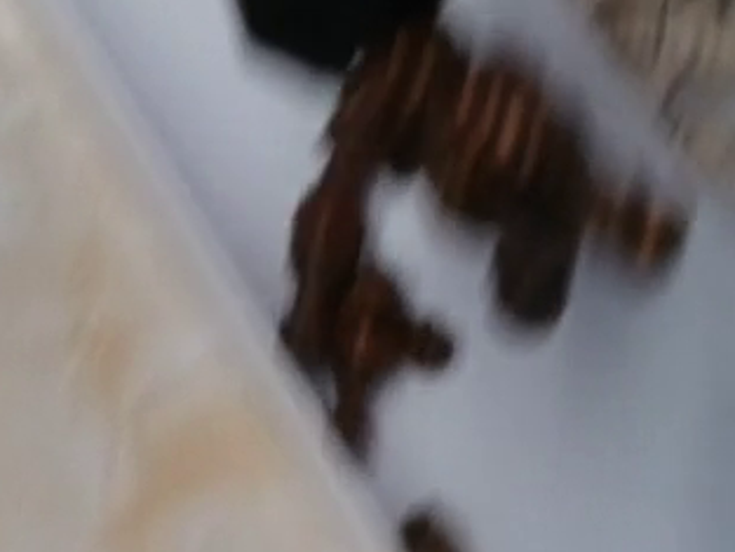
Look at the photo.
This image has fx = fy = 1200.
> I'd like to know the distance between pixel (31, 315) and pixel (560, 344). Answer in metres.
around 0.120m
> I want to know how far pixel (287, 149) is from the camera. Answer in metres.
around 0.271m
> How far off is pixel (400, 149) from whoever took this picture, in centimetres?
around 16.6cm
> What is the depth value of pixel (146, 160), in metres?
around 0.247m
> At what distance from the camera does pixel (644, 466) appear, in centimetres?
around 27.9cm
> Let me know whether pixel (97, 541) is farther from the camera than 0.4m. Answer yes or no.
no
